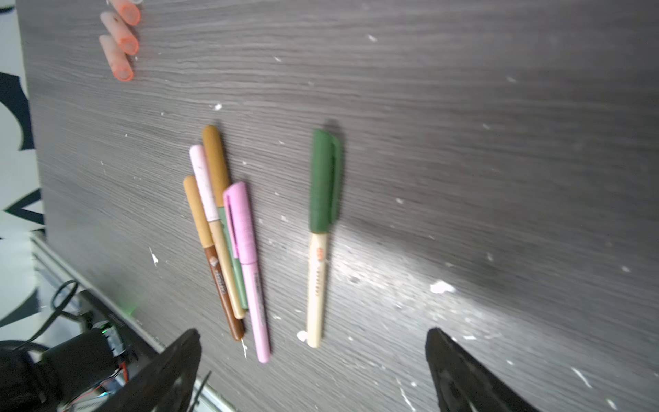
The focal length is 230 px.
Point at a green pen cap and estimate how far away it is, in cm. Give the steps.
Location: (328, 152)
Endpoints: (311, 180), (340, 182)
Size in pixels = √((340 - 311)² + (182 - 180)²) = 29 px
Real size ≈ 1.8 cm
Depth = focal length × real size / size in pixels = 230 × 1.8 / 29 = 14.3 cm
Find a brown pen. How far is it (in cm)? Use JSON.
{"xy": [236, 329], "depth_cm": 19.9}
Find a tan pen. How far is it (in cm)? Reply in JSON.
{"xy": [197, 156], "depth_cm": 18.3}
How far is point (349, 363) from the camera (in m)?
0.161
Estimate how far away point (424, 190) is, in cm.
12.4
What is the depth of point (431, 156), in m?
0.120
